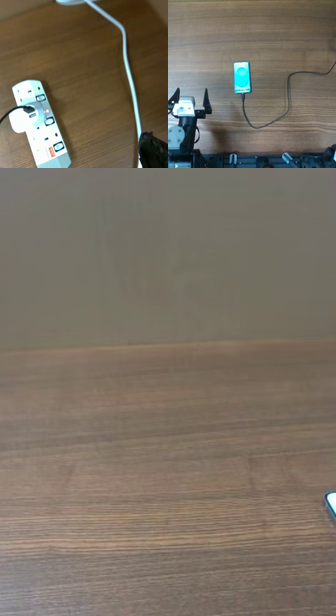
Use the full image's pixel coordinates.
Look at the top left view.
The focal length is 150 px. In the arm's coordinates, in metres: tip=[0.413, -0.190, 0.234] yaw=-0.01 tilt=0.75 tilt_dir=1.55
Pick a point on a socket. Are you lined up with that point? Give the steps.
Socket: pixel (40, 126)
Where the gripper would land if it went straight down: (66, 135)
Gap right in the picture ≈ -0.053 m
Gap up in the picture ≈ 0.017 m
Picture right, in the arm's axes = (cos(yaw), sin(yaw)) = (cos(-0.01), sin(-0.01)) = (1.000, -0.010)
Picture up, in the arm's axes = (-sin(yaw), cos(yaw)) = (0.010, 1.000)
Move = gap right × picture right + gap up × picture up = -0.053 × (1.000, -0.010) + 0.017 × (0.010, 1.000) = (-0.053, 0.018) m
New position = tip + move = (0.413, -0.190) + (-0.053, 0.018) = (0.360, -0.172) m
Distance to move = √((-0.053)² + 0.018²) = 0.056 m
Lined up (within 0.02 m)? 0.056 ≥ 0.02, so no
